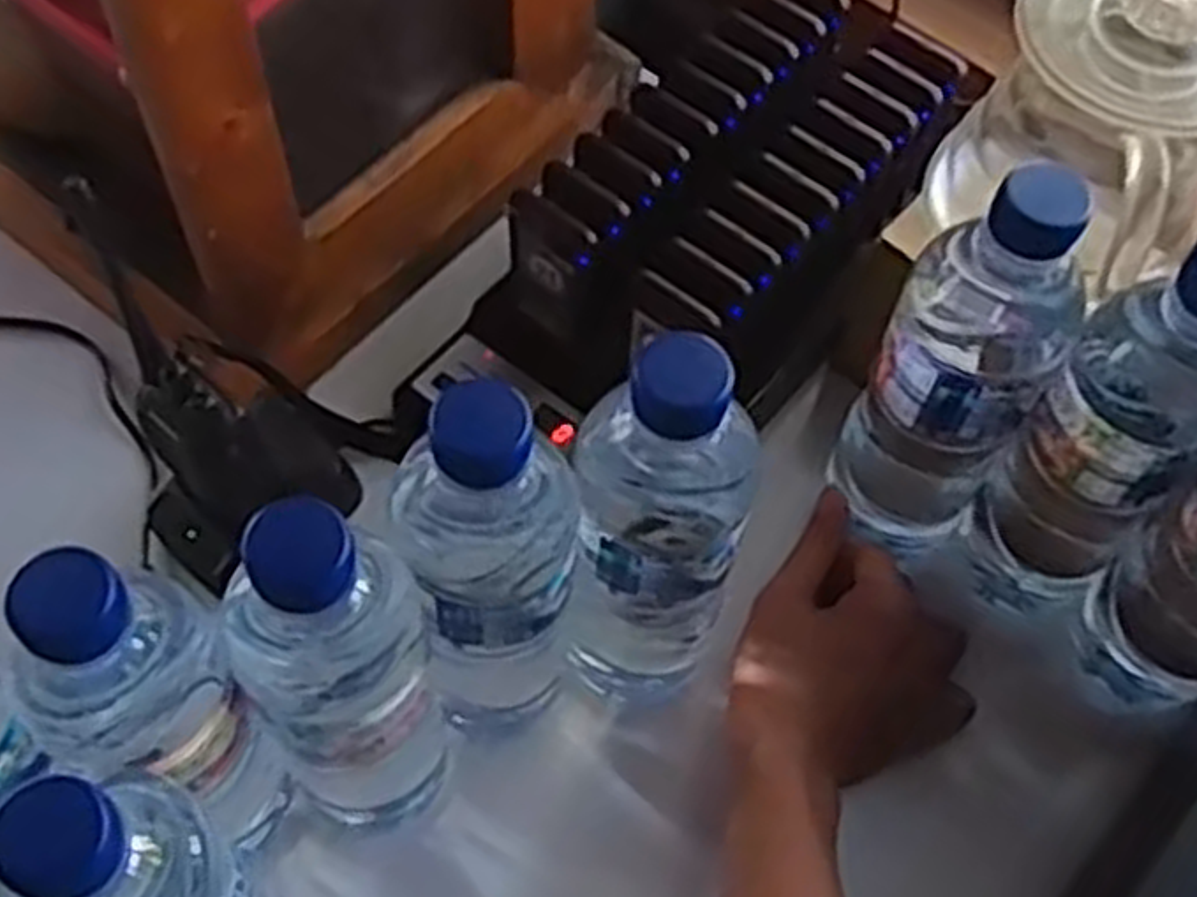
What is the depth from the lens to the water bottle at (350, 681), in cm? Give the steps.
Edge pixels: (264, 506), (417, 811)
Physical size parallel to the image plane ~ 12.2 cm
Size in pixels = sqrt((417 - 264)**2 + (811 - 506)**2) = 341 px
Focal length ~ 1270 px
Depth = focal length * physical size / size in pixels = 1270 * 12.2 / 341 = 45.4 cm
